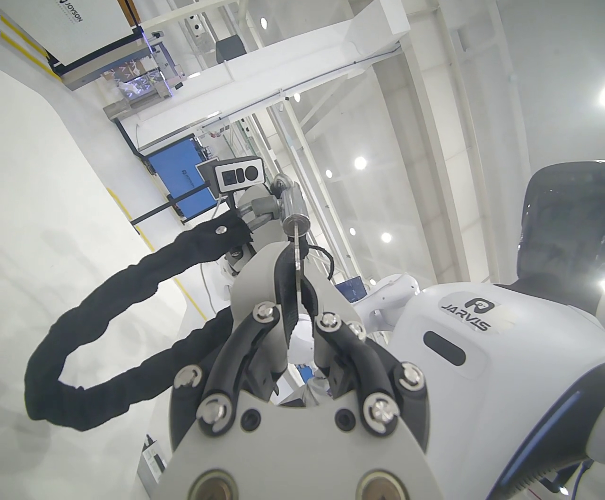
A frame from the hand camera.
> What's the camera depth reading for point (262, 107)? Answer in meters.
~4.09 m.
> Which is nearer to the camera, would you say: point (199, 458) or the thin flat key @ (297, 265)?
Point (199, 458).
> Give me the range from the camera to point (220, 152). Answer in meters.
~5.03 m.
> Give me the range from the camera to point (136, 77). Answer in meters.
~3.27 m.
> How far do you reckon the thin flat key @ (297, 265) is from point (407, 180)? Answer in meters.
~5.02 m.
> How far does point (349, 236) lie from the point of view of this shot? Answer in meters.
~6.19 m.
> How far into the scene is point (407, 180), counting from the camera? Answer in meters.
~4.39 m.
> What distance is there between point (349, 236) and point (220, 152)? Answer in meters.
~3.80 m.
